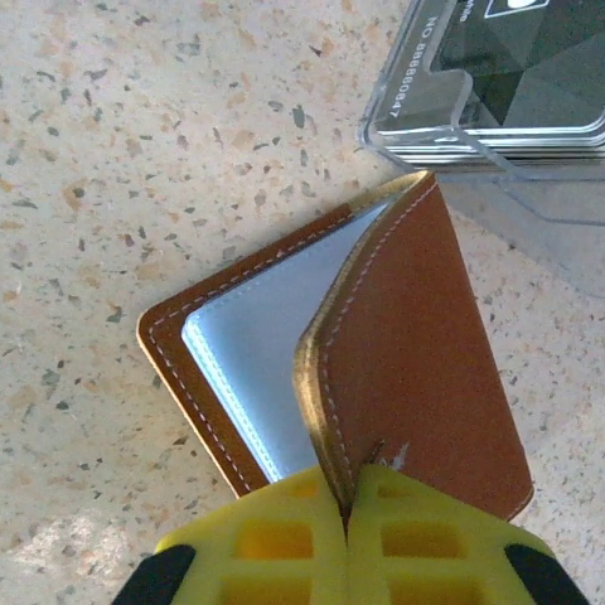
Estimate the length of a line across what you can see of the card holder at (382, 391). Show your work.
Physical span ≈ 7.0 cm
Edge pixels: (197, 433), (485, 337)
Apparent span = √((485 − 197)² + (433 − 337)²) = 304 px
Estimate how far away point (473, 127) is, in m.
0.100
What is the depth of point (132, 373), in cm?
10.7
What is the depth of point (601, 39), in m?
0.089
